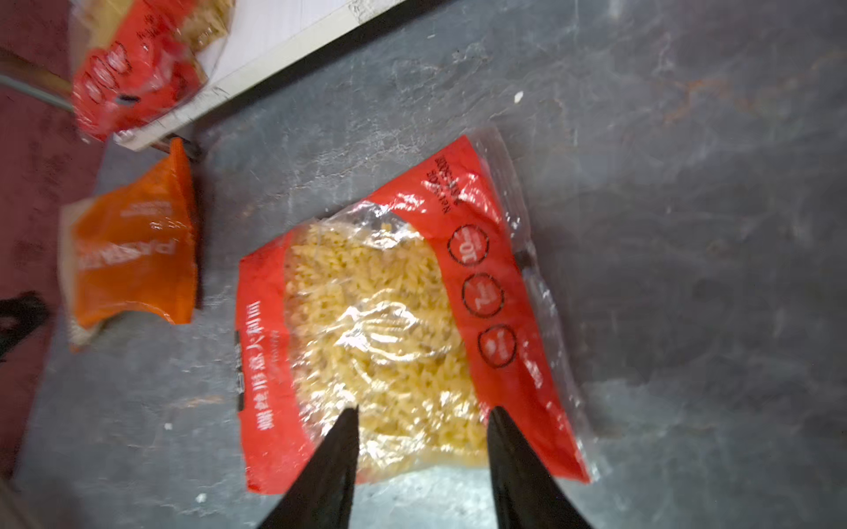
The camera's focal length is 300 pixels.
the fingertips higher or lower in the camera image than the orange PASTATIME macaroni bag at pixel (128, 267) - lower
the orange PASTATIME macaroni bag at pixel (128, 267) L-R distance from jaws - 11.2 inches left
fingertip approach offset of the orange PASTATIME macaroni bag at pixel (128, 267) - 7.9 inches
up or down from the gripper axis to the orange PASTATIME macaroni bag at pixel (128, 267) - down
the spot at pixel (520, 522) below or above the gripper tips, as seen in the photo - below
